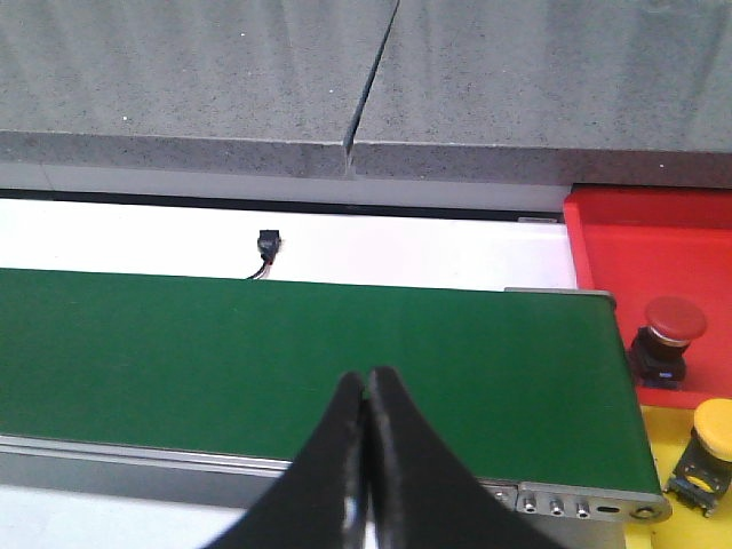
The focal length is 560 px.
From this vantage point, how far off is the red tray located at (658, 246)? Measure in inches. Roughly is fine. 22 inches
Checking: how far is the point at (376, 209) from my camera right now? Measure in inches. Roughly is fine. 24 inches
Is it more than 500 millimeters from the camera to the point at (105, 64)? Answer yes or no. Yes
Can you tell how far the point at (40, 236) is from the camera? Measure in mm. 623 millimeters
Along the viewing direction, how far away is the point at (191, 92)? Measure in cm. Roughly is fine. 65 centimeters
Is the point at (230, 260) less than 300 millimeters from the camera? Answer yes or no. No
